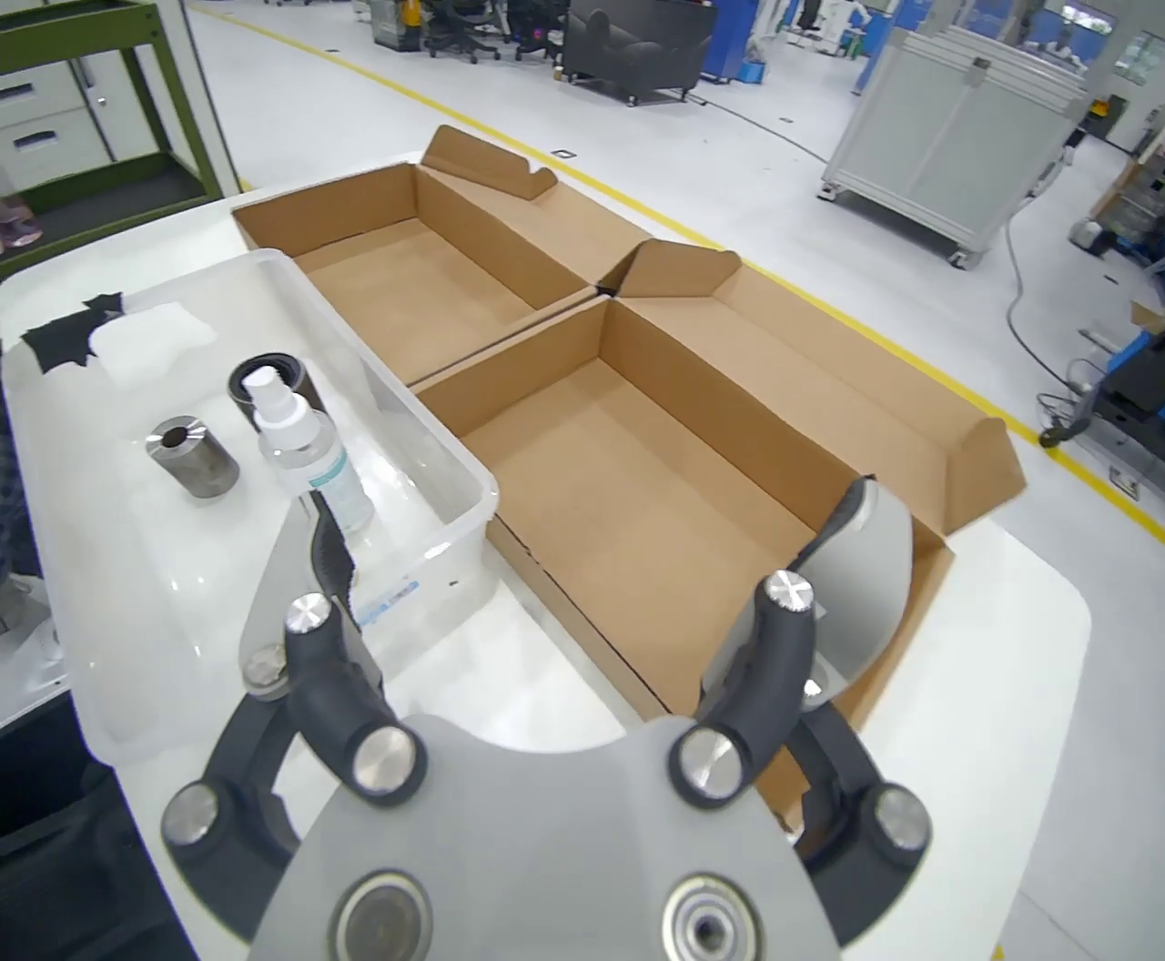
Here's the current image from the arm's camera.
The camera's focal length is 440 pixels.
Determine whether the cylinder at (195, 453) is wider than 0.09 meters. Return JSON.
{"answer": false}
